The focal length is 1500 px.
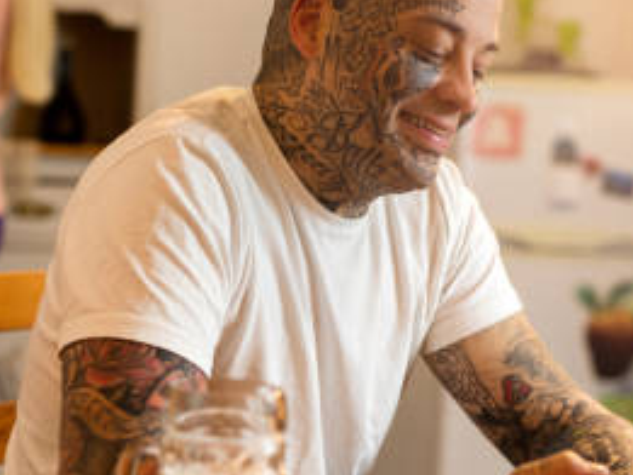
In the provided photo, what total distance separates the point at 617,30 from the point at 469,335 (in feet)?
8.33

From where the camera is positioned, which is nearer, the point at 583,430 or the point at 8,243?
the point at 583,430

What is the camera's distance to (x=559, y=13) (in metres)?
3.76

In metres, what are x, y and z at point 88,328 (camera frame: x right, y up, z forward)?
(-0.17, -0.07, 1.10)

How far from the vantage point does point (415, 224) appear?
4.61 feet

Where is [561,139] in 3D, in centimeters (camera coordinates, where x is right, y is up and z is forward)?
(50, 20, 310)

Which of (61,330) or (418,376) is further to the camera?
(418,376)

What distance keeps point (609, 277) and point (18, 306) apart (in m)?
1.86

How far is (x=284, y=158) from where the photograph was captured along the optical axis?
131 cm

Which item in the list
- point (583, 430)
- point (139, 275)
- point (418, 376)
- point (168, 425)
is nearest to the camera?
point (168, 425)

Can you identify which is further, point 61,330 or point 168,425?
point 61,330

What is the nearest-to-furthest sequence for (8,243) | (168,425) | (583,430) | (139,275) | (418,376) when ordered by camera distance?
(168,425), (139,275), (583,430), (8,243), (418,376)

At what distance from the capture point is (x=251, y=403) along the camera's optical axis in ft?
2.88

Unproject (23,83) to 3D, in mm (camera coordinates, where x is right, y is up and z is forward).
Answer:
(-530, 278, 2667)

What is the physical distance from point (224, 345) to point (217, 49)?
229 centimetres

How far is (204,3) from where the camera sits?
349 cm

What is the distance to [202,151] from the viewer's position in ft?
4.08

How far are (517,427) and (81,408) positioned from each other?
1.59ft

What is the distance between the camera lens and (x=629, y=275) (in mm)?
3147

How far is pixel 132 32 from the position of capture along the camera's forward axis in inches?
131

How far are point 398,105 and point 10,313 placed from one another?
49 cm

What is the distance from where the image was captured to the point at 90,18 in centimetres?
331

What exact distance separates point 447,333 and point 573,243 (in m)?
1.72
